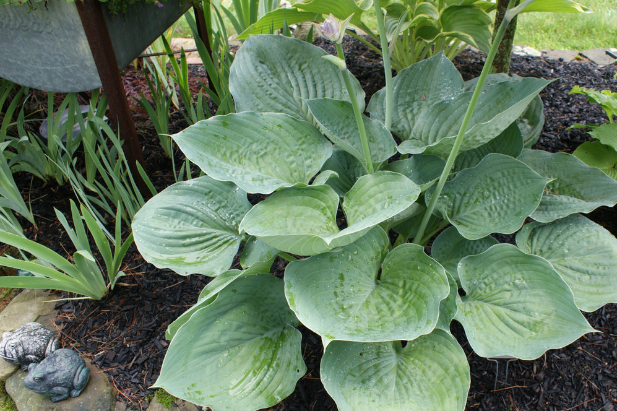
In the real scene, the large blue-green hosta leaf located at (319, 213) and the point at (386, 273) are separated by 15.4 centimeters, point to point.
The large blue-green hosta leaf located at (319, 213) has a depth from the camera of 96.0 centimeters.
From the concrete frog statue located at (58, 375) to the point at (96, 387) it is 7.4 centimeters.
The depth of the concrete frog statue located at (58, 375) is 105.6 centimeters.
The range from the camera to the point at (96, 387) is 109.5 centimeters.
